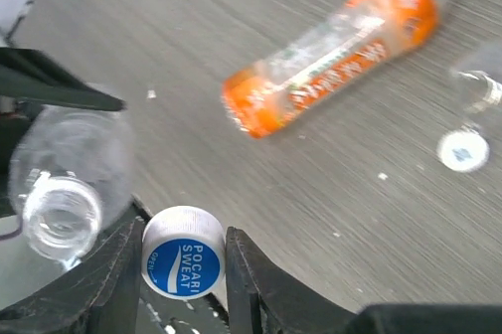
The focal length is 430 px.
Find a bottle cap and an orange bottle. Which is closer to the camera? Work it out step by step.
Bottle cap: pixel (185, 232), depth ≈ 13.6 cm
Orange bottle: pixel (384, 23), depth ≈ 31.8 cm
Compare the depths: 13.6 < 31.8
Closer to the camera: bottle cap
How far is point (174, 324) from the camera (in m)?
0.450
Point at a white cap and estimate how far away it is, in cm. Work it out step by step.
Location: (463, 146)
Edges: (463, 130), (463, 172)
Span in pixels = 172 - 130 = 42 px
Real span ≈ 3.1 cm
Distance from the camera = focal length · real span / span in pixels = 430 · 3.1 / 42 = 31.7 cm
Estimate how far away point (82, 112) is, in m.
0.243
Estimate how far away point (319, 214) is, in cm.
38.3
